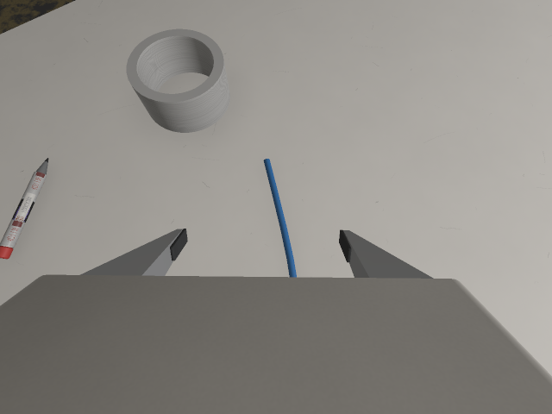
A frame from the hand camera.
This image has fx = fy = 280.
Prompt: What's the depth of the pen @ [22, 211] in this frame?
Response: 26.0 cm

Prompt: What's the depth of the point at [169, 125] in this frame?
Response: 29.5 cm

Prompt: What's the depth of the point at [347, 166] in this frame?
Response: 29.5 cm

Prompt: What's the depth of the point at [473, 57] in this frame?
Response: 35.3 cm

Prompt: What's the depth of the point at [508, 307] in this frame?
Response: 24.9 cm

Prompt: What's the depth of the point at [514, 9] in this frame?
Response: 38.6 cm

